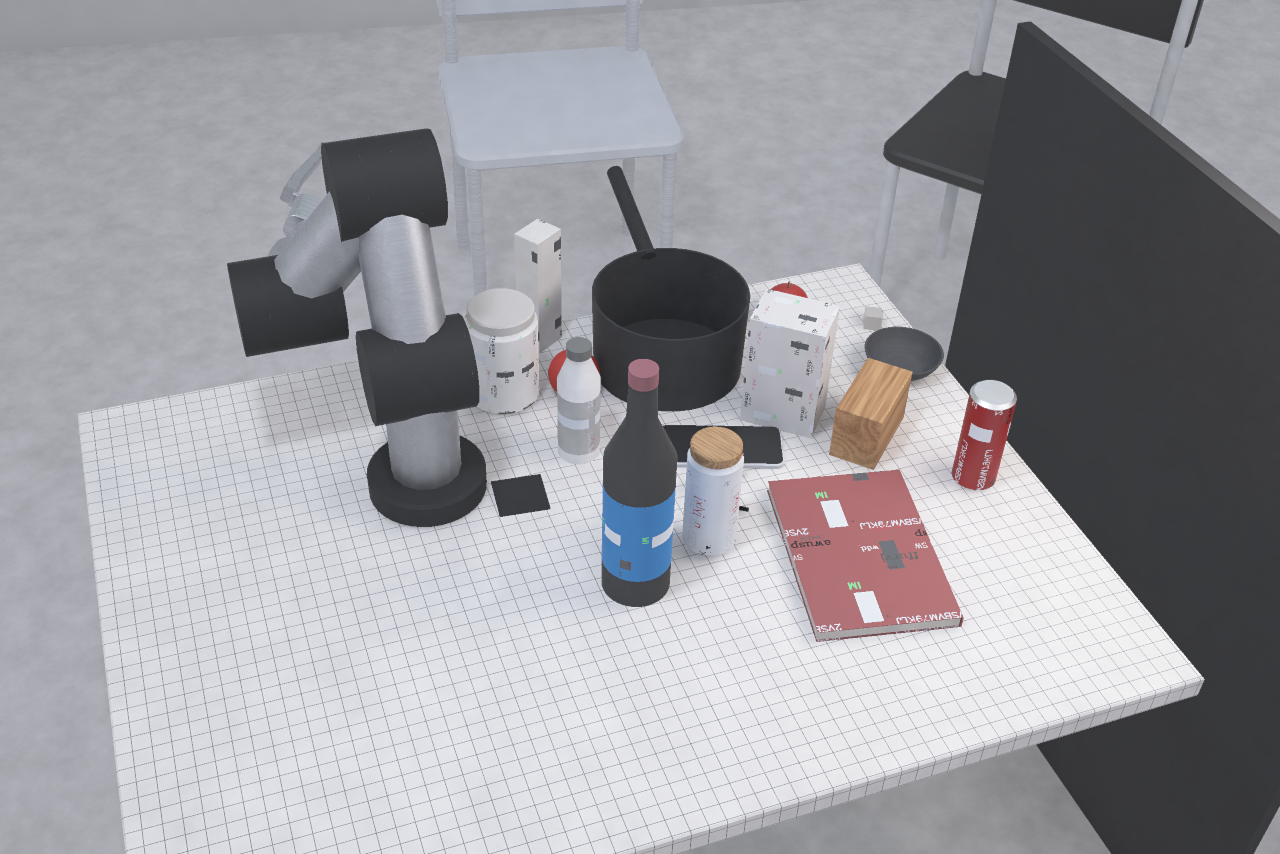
What distance is the bottle near 578,404 from the camera at?
1. 1.68 m
2. 0.28 m
3. 0.50 m
4. 0.92 m
-> 1
Estimate the camera's range to the block near 872,318.
1. 1.95 m
2. 0.93 m
3. 1.35 m
4. 2.81 m
-> 1
Point 705,433 — depth?
1. 1.56 m
2. 3.31 m
-> 1
